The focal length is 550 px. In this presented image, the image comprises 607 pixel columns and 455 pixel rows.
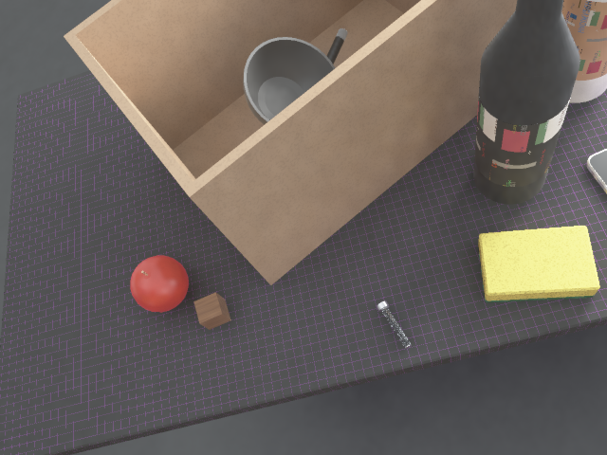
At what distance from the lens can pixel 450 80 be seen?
560mm

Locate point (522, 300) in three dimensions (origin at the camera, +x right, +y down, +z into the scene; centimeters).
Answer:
(21.9, 7.3, 54.8)

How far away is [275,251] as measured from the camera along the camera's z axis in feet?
1.900

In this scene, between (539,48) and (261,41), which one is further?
(261,41)

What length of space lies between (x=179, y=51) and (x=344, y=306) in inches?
13.86

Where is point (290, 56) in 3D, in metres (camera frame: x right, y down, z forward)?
(-0.014, -0.192, 0.612)

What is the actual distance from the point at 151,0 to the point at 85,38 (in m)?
0.079

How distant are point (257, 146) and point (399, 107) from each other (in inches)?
6.66

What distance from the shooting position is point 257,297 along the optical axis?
625mm

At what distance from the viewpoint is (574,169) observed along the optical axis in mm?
596

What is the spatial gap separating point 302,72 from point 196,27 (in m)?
0.134

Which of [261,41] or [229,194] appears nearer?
[229,194]

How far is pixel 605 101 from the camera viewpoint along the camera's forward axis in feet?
2.035

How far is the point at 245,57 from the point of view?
709mm

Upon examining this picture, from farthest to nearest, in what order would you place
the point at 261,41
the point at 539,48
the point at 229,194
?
the point at 261,41 → the point at 229,194 → the point at 539,48

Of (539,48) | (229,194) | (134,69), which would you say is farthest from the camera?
(134,69)

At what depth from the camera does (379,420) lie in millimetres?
1130

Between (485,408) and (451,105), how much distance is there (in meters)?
0.726

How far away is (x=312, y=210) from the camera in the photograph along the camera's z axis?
0.568 metres

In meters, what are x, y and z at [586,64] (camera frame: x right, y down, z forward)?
(0.296, -0.170, 0.572)

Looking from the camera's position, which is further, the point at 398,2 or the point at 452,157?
the point at 398,2

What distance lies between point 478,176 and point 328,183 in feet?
0.558

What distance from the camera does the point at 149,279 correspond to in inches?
23.62
